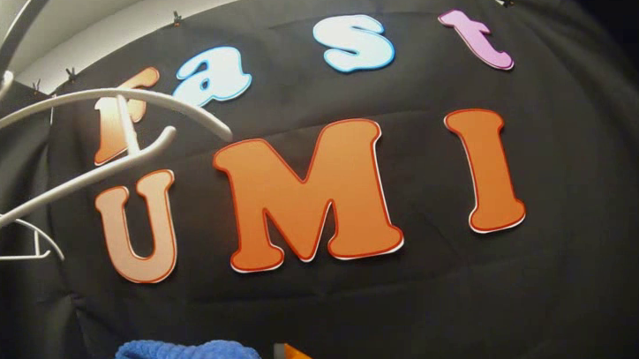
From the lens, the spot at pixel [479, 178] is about 51.4 cm away.
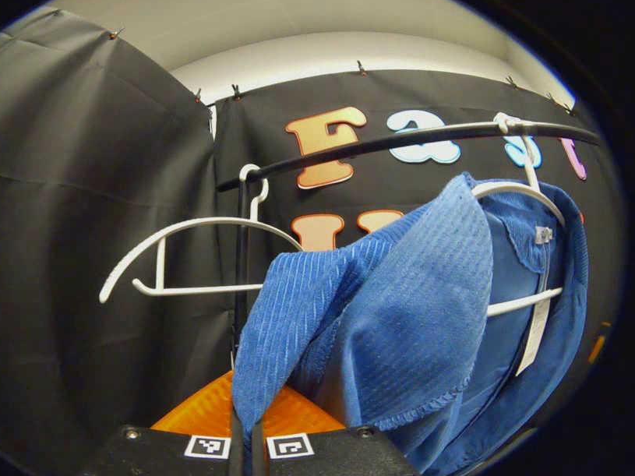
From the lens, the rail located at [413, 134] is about 21.8 cm away.
